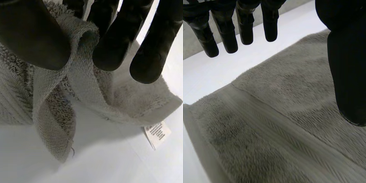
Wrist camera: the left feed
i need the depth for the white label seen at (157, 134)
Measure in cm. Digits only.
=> 26.4
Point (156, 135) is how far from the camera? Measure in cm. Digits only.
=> 26.2
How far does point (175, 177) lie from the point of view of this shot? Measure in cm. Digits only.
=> 24.9
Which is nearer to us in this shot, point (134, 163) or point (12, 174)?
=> point (12, 174)
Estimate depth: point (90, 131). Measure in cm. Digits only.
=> 21.6
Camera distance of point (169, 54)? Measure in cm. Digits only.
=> 37.5
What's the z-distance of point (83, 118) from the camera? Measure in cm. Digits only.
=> 21.8
